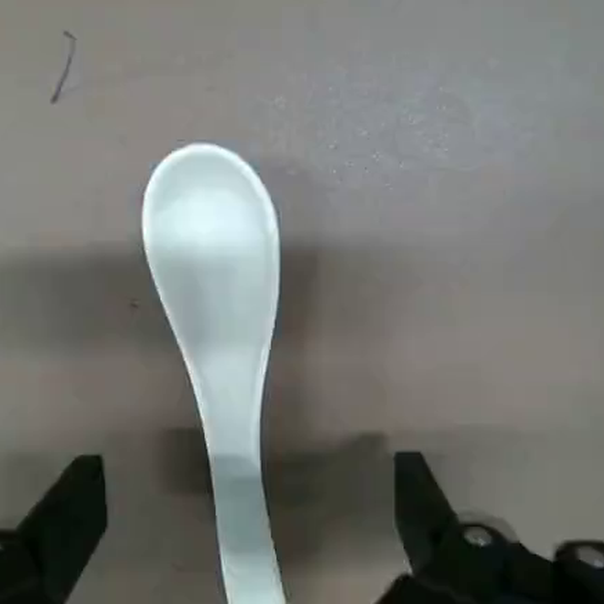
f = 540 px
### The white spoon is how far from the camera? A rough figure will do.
About 14 centimeters

